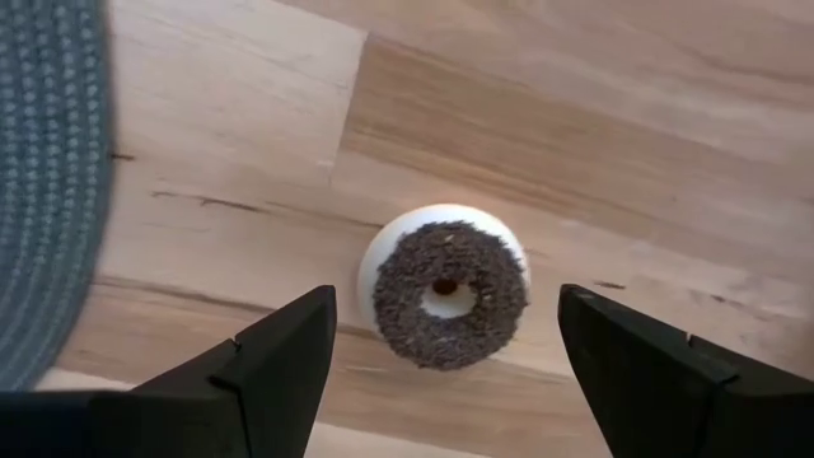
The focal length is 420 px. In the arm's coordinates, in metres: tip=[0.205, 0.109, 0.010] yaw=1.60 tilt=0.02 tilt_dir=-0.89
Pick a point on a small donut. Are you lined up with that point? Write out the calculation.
Small donut: at (445, 286)
Spot straight below the gripper: (452, 286)
Offset right in the picture ~ -0.002 m
Offset up in the picture ~ -0.002 m
Picture right, in the arm's axes = (cos(yaw), sin(yaw)) = (cos(1.60), sin(1.60)) = (-0.029, 1.000)
Picture up, in the arm's axes = (-sin(yaw), cos(yaw)) = (-1.000, -0.029)
Move = offset right * picture right + offset up * picture up = -0.002 * (-0.029, 1.000) + (-0.002) * (-1.000, -0.029) = (0.002, -0.002) m
Goal = tip + move = (0.205, 0.109) + (0.002, -0.002) = (0.207, 0.107) m
Distance to move = sqrt(0.002**2 + (-0.002)**2) = 0.003 m
Lined up (within 0.02 m)? 0.003 < 0.02, so yes
